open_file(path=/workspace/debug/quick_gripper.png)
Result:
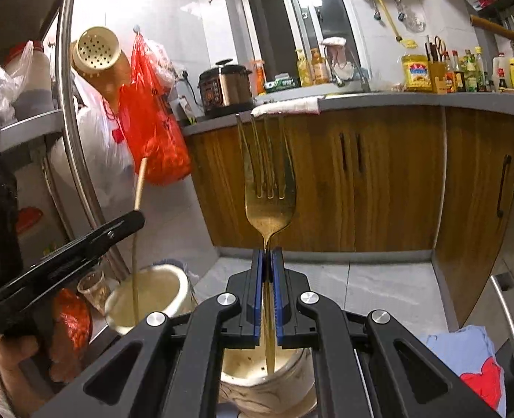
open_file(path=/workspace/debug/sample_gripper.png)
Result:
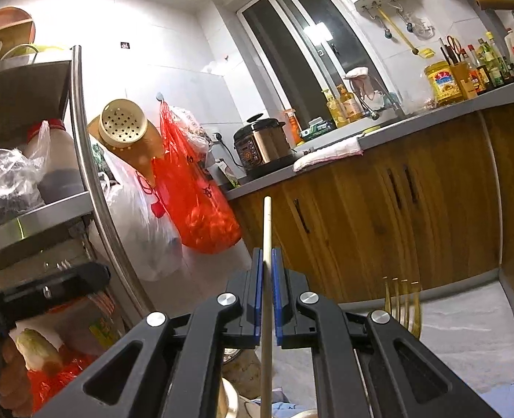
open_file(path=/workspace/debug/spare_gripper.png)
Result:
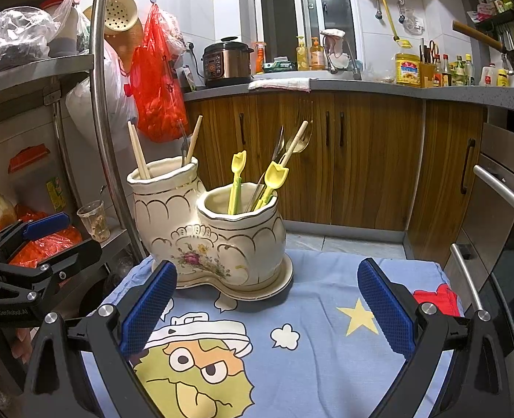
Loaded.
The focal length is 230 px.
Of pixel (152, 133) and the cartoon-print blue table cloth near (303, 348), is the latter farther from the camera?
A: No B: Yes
A
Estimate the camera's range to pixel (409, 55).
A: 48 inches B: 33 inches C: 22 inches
B
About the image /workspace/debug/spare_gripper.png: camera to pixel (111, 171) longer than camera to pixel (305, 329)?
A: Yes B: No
A
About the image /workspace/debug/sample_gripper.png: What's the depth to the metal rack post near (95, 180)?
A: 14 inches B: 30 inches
A
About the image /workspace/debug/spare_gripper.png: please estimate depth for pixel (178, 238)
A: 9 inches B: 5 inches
A
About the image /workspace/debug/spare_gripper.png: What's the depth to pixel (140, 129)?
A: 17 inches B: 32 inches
B
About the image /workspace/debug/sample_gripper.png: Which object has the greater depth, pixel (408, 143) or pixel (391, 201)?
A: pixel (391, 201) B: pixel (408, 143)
A
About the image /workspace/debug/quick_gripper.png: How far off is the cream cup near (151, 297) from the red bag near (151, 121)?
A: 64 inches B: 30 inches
B
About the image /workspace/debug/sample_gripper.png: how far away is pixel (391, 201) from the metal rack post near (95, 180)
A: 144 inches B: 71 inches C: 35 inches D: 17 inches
C
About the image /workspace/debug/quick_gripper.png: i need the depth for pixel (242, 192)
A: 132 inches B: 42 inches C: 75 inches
B
